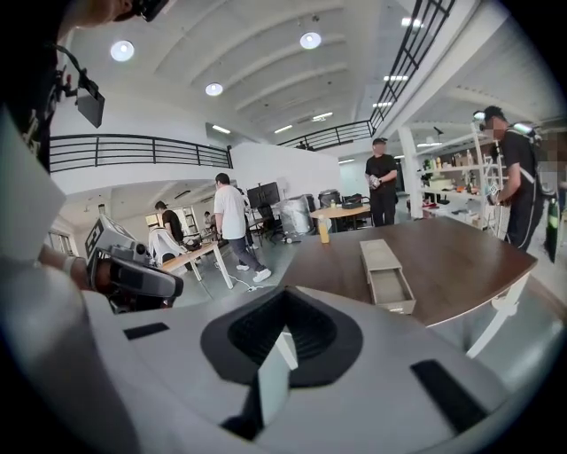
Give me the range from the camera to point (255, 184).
472.5 cm.

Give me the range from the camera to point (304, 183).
414.9 cm.

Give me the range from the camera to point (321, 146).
510.1 cm.

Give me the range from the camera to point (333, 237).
93.3 cm.

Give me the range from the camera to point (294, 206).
313.2 cm.

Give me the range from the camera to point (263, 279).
196.2 cm.

